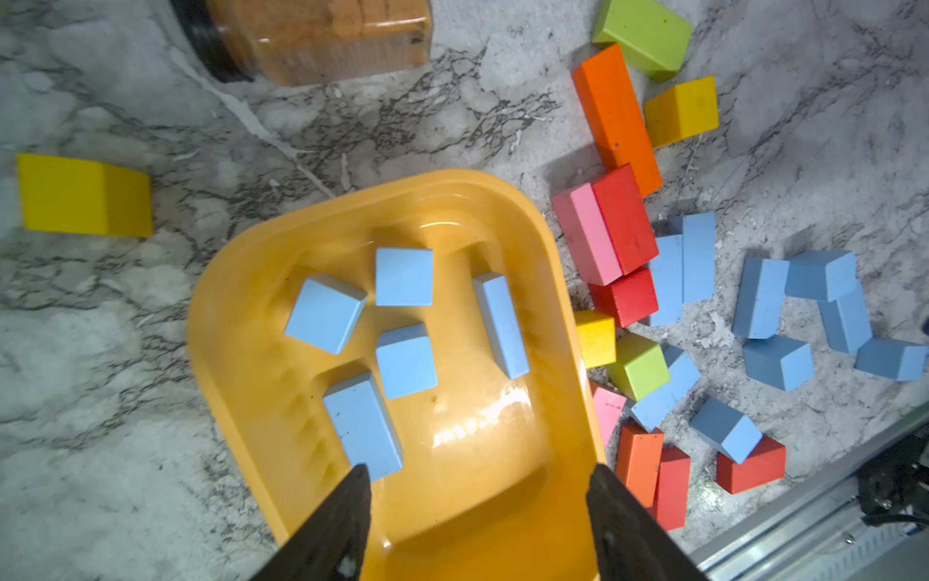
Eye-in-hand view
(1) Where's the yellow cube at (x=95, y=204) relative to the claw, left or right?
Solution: left
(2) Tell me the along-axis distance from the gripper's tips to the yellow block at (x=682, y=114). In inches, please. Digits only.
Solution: 6.3
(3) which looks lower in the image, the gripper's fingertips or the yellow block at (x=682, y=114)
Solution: the gripper's fingertips
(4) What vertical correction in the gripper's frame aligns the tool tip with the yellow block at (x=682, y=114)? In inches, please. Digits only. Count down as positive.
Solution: -3.6
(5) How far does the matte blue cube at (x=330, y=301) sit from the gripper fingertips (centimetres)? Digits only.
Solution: 11.2
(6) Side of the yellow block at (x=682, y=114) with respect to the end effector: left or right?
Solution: right
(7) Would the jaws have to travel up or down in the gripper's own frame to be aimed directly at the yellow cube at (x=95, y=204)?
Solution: up
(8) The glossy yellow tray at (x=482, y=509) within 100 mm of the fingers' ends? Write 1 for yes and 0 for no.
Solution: 0
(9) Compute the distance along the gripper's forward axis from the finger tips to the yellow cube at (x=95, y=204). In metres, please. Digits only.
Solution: 0.081
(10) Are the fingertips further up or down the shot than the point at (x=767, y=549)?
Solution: up
